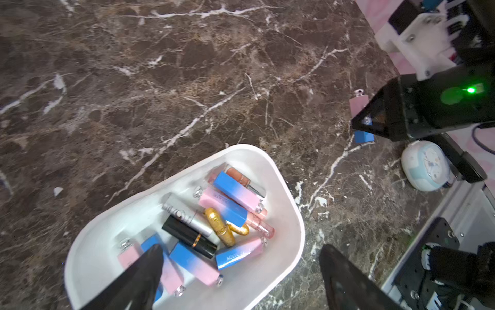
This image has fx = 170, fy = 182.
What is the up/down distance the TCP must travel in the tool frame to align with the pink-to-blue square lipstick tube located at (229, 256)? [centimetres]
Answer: Down by 13.9cm.
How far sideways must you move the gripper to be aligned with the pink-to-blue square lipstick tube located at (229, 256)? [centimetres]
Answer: Left by 1.7cm.
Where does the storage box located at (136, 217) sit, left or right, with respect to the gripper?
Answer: Left.
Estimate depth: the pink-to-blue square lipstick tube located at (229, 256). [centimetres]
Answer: 24.1cm.
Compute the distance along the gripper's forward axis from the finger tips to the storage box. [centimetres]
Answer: 11.0cm.
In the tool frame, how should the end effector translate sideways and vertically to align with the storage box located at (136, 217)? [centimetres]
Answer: Left by 14.1cm / down by 8.8cm.
